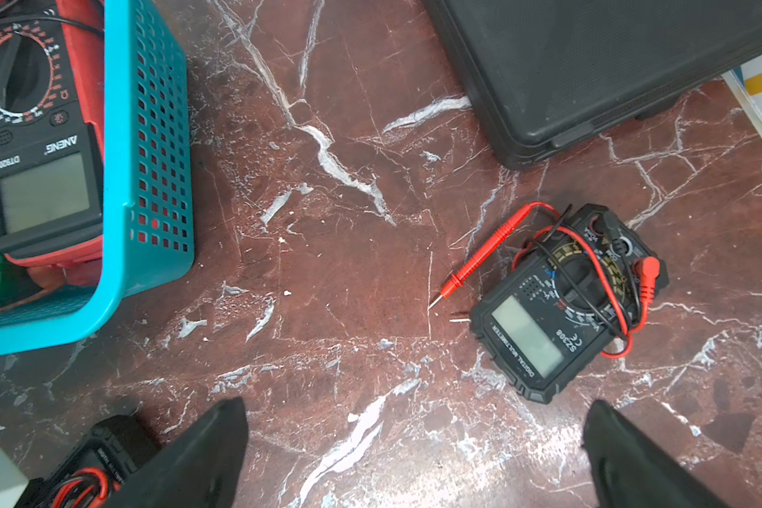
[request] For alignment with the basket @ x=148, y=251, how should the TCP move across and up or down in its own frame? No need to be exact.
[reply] Left by 17 cm / down by 3 cm.
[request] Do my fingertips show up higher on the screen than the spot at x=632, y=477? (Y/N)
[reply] Y.
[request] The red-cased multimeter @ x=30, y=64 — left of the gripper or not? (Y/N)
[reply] Y.
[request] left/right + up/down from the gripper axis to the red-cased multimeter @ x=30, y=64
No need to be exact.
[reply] Left by 24 cm / up by 7 cm.
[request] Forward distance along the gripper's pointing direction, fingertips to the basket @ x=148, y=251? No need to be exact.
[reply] ~13 cm.
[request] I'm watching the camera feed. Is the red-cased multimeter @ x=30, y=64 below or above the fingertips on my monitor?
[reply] Above.
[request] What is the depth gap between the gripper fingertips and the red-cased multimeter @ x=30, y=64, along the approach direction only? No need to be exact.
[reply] ~17 cm.
